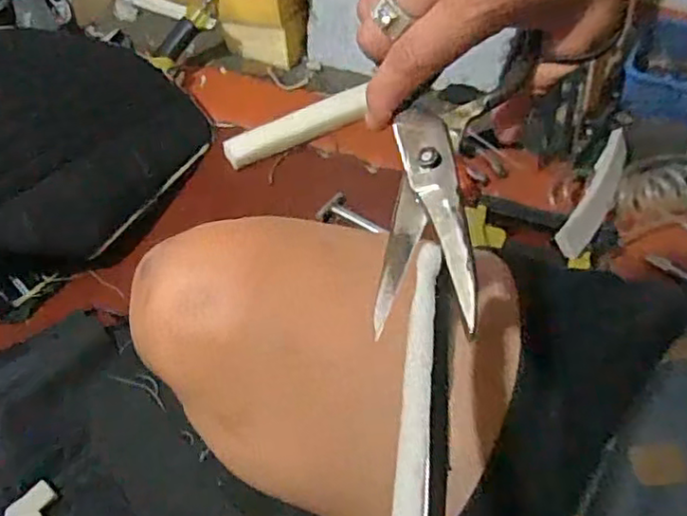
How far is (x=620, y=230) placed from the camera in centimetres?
88.1

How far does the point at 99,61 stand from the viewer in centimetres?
92.2

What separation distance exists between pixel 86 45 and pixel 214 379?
80.6 cm

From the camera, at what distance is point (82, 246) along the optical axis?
0.799 metres

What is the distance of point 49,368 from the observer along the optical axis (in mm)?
665

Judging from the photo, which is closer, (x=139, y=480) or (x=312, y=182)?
(x=139, y=480)

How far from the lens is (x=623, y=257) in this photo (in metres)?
0.866

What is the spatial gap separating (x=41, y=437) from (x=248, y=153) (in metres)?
0.485

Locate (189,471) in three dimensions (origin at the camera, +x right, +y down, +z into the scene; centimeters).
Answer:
(-16.5, 22.7, 66.0)

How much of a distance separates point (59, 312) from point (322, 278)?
55.2 centimetres

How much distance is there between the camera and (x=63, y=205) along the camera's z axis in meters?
0.769

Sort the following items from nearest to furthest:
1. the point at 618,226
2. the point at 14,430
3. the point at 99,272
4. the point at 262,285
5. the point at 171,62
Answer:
the point at 262,285, the point at 14,430, the point at 99,272, the point at 618,226, the point at 171,62

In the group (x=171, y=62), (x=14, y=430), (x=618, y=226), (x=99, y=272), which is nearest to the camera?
(x=14, y=430)

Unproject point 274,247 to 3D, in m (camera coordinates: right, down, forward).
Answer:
(-0.039, -0.006, 0.341)

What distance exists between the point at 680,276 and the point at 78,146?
0.763 meters

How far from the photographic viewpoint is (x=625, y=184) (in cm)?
91.2

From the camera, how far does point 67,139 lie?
78.1cm

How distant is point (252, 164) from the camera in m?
0.926

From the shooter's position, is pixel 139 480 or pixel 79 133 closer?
pixel 139 480

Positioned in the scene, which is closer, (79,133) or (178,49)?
(79,133)

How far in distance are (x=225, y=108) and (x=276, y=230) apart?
28.36 inches

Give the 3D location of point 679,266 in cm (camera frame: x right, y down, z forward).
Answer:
(39.6, 0.9, 85.2)

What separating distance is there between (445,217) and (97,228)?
630mm
